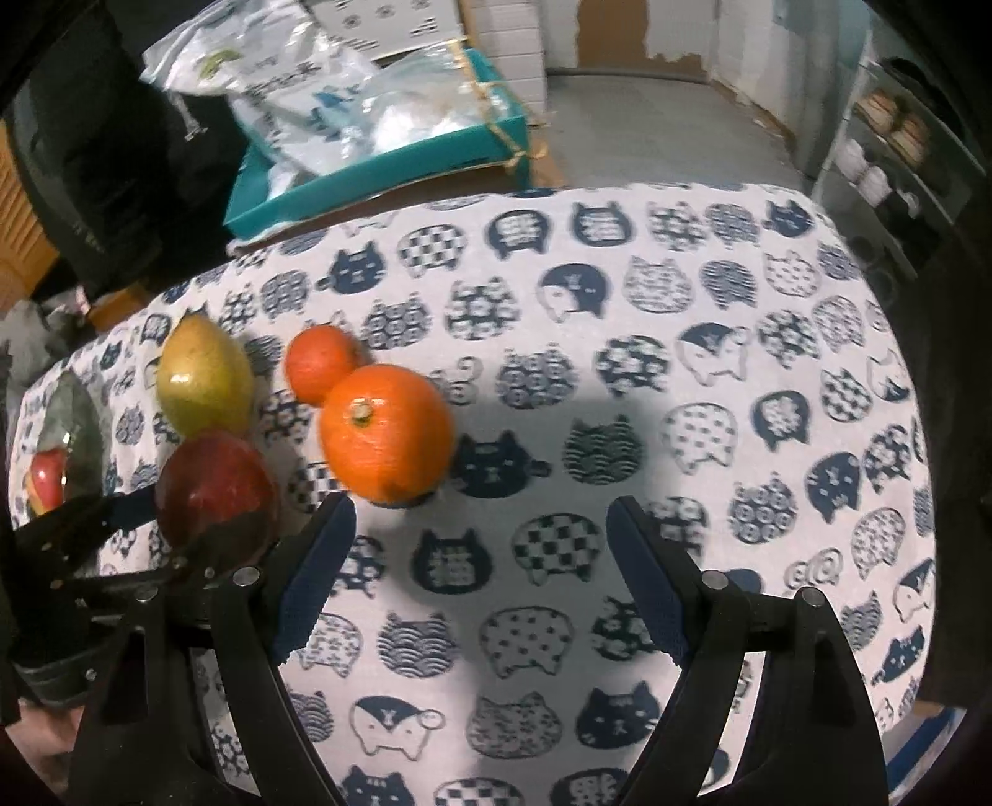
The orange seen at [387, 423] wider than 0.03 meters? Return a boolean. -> True
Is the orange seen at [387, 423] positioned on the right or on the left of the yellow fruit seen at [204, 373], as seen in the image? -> Right.
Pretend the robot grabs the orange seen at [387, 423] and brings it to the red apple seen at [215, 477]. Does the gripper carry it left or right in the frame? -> Left.
